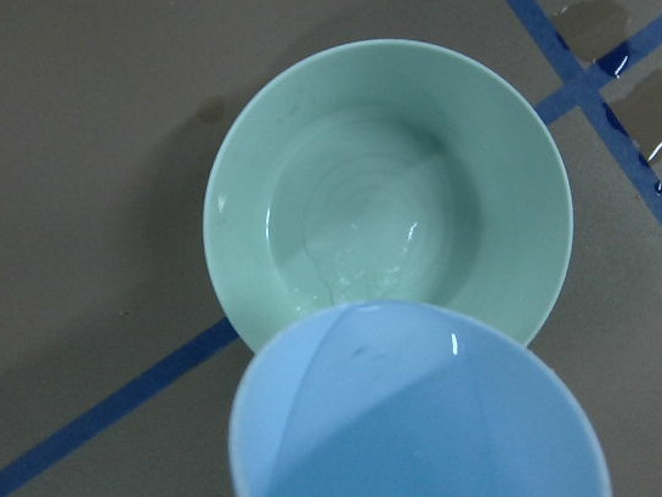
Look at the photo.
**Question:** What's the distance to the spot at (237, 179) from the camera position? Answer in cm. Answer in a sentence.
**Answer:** The camera sees the spot at (237, 179) at a depth of 19.3 cm.

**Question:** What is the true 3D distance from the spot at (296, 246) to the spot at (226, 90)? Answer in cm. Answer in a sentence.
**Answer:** The 3D distance between the spot at (296, 246) and the spot at (226, 90) comes to 6.8 cm.

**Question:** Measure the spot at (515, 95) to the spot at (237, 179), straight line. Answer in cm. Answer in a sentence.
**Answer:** The straight-line distance between the spot at (515, 95) and the spot at (237, 179) is 9.6 cm.

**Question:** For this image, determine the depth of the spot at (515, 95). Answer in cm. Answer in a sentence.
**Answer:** The distance from the camera to the spot at (515, 95) is 18.0 cm.

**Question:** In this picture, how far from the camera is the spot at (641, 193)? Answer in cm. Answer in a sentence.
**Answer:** The spot at (641, 193) appears at a camera distance of 22.7 cm.

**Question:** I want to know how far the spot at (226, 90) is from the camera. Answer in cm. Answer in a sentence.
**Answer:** The spot at (226, 90) has a depth from the camera of 22.3 cm.

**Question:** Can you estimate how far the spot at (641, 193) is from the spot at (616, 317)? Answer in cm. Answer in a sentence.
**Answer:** The actual distance between the spot at (616, 317) and the spot at (641, 193) is close to 5.2 cm.

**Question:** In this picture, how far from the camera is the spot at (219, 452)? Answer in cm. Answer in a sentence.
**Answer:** Seen from the camera, the spot at (219, 452) lies at a depth of 22.4 cm.

